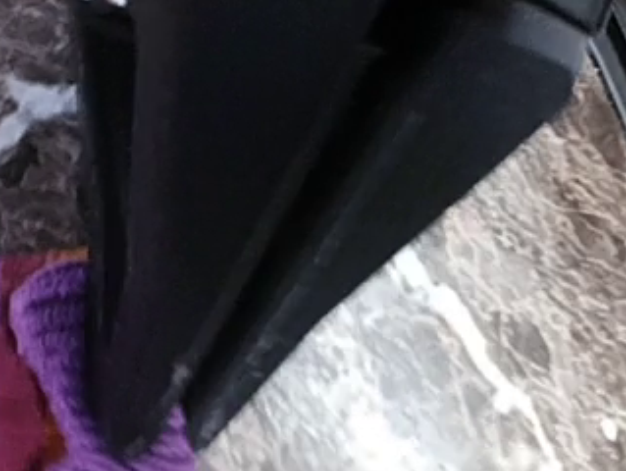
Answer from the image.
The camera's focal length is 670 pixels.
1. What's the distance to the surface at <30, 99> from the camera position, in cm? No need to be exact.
Roughly 11 centimeters.
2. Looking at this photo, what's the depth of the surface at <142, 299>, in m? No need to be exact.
About 0.07 meters from the camera.
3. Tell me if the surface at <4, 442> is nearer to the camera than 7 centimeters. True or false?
false
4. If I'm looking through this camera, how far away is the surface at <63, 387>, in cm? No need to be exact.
That's 10 centimeters.
